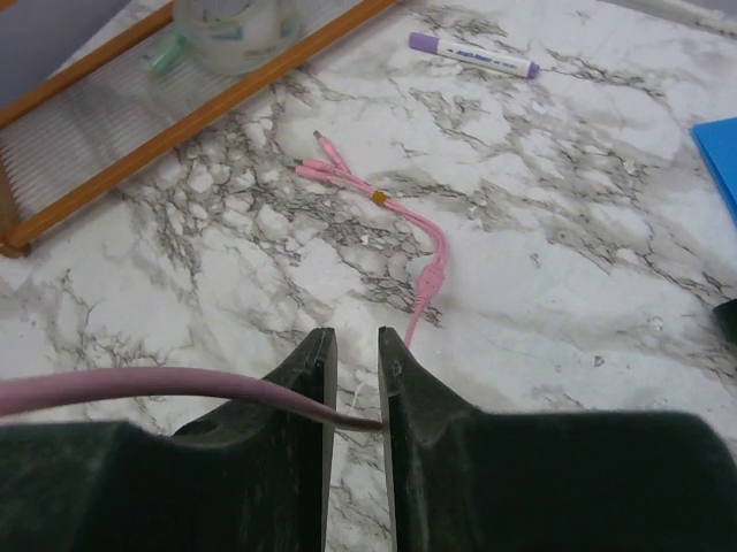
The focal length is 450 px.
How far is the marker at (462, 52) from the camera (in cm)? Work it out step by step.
Actual size ≈ 12.2 cm
Edge pixels: (410, 39), (538, 72)
Apparent size = √((538 − 410)² + (72 − 39)²) = 132 px
Depth = focal length × actual size / apparent size = 450 × 12.2 / 132 = 41.6 cm
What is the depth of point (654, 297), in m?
0.296
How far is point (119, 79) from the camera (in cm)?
48.7
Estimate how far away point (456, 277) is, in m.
0.330
